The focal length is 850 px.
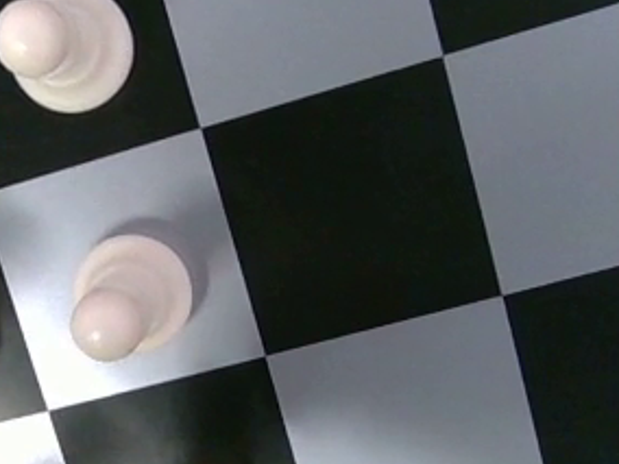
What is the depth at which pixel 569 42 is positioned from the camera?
11.2 cm

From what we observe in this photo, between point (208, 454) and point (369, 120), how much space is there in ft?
0.163

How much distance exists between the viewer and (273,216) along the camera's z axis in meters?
0.113

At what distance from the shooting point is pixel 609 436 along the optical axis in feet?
0.388

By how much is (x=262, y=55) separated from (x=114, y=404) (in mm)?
51

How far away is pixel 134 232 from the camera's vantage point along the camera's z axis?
0.112 m

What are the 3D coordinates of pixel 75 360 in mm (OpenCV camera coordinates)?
(-32, 18, 114)

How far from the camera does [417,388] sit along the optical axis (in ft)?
0.382

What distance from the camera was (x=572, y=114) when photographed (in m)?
0.113

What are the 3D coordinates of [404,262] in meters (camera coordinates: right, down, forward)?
(0.012, 0.004, 0.114)

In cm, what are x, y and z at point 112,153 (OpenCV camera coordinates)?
(-2.6, -1.0, 11.1)

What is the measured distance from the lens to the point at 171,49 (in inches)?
4.32

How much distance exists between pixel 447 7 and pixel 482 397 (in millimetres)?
50

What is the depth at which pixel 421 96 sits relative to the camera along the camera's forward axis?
0.368 ft

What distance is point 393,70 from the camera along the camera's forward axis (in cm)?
11.2

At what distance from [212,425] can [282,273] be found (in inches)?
0.92

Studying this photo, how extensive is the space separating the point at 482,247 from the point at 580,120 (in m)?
0.019

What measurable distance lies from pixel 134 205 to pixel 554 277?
5.5cm
